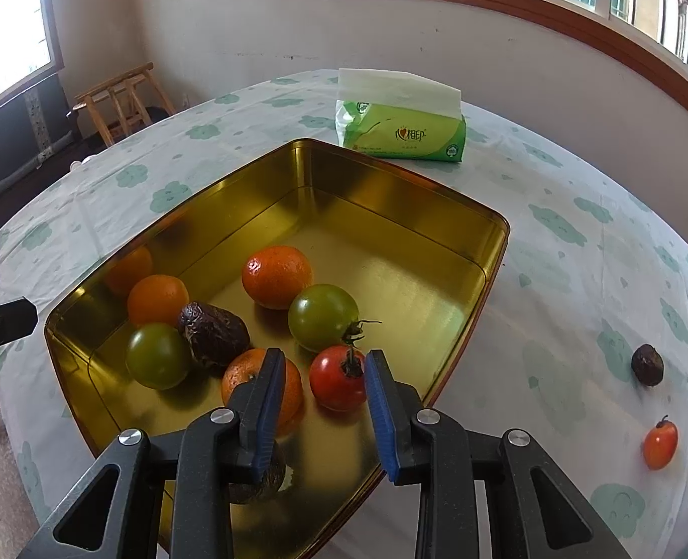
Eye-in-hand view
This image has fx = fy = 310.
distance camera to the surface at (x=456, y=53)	58.9 centimetres
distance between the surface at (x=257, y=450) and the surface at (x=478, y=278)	18.6 centimetres
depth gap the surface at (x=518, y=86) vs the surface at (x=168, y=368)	40.9 centimetres
